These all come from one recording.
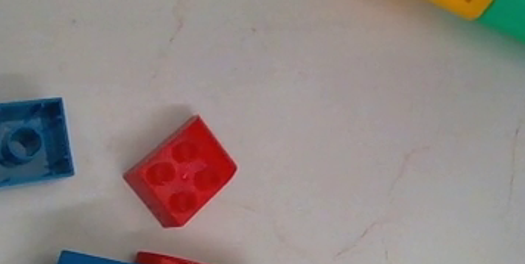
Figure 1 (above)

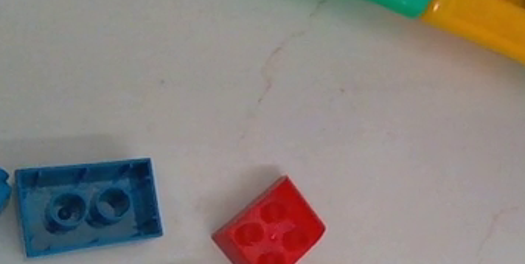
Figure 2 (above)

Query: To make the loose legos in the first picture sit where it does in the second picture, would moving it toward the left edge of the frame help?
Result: no
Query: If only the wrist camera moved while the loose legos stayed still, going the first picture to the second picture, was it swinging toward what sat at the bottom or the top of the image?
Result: the top
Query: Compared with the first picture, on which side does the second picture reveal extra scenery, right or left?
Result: left
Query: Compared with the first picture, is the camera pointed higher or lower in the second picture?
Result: higher
